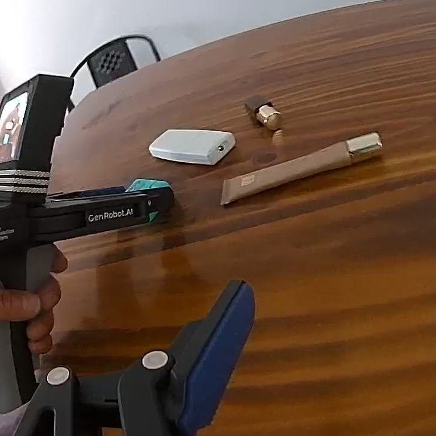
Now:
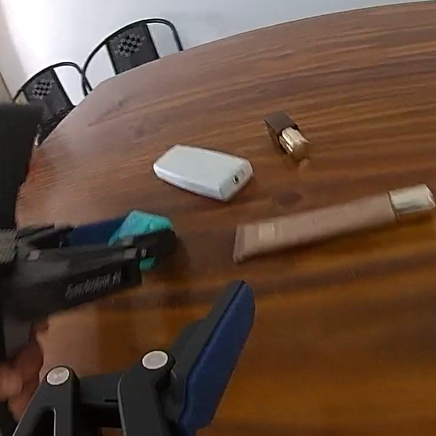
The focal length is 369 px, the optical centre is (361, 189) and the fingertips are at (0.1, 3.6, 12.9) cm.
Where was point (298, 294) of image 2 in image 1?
[275, 222]
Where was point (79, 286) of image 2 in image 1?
[98, 216]
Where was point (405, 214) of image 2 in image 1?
[359, 155]
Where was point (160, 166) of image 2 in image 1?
[154, 146]
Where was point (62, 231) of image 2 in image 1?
[77, 193]
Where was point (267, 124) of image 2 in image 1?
[246, 107]
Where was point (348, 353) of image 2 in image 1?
[316, 258]
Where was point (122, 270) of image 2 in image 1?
[134, 206]
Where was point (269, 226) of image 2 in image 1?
[250, 177]
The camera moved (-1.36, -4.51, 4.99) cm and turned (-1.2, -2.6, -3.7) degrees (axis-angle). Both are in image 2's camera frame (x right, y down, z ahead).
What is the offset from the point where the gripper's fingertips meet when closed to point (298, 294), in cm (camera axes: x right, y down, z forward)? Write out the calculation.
Same point in image 1: (275, 222)
Lens distortion: small
Without the rotation = (275, 222) rotated by (1.2, 2.6, 3.7) degrees = (291, 209)
Disparity in y = 209 - 294 = -85 px
Pixels from centre = 209 - 189 = 20 px
Depth = (focal length × move down - pixels from centre × move ahead) / disparity = (369 × (-4.51) - 20 × 4.99) / (-85) = (-1664.19 - 99.8) / (-85) = -1763.99 / (-85) = 20.8 cm
Right of the camera ≈ -3.7 cm
Down from the camera ≈ 6.1 cm
From the fingertips = (right, down, depth) - fingertips = (-3.7, 6.1, 20.8) - (0.1, 3.6, 12.9) = (-3.8, 2.5, 7.9) cm
If I closed now, would that point be between the fingertips? no
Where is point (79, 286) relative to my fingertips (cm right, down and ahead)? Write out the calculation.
Same point in image 1: (98, 216)
Lens distortion: too large to triangulate
Depth by eye ≈ 13.4 cm
Right of the camera ≈ -13.5 cm
Down from the camera ≈ 4.7 cm
From the fingertips = (right, down, depth) - fingertips = (-13.5, 4.7, 13.4) - (0.1, 3.6, 12.9) = (-13.6, 1.1, 0.5) cm
If I closed now, would that point be between the fingertips? no
